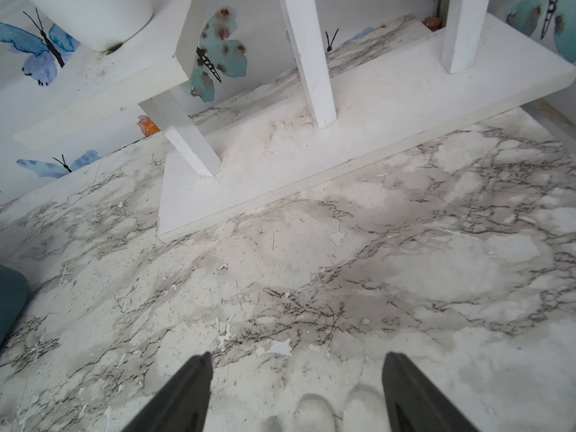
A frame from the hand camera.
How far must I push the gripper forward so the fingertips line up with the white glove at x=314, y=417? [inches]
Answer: 1.7 inches
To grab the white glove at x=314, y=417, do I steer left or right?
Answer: right
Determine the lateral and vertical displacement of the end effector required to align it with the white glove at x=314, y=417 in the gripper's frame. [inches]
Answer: 0.6 inches to the right, then 4.2 inches down
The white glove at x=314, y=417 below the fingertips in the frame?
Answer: yes
